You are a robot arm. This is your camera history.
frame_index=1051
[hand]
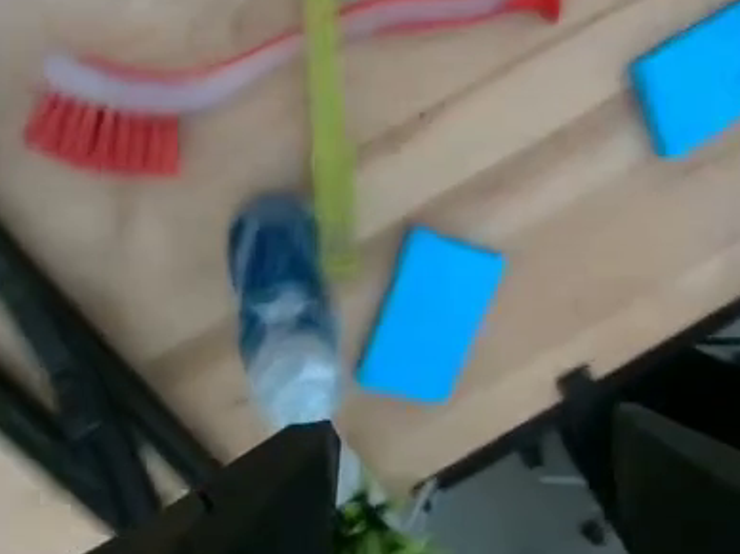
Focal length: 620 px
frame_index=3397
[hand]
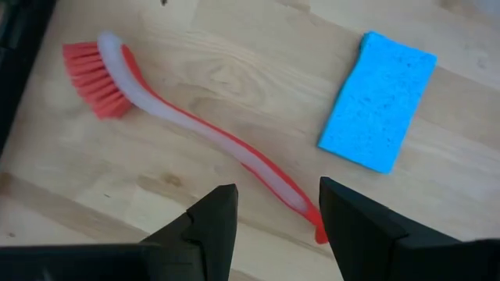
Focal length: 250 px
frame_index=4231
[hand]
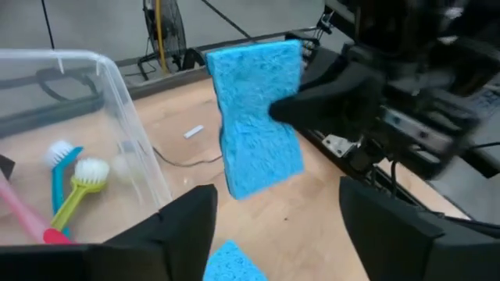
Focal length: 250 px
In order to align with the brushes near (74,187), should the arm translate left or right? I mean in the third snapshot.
left
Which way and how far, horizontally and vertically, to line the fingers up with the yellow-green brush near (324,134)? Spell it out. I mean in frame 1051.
five centimetres left / four centimetres up
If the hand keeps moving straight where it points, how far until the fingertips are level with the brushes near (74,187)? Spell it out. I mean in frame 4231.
sixteen centimetres
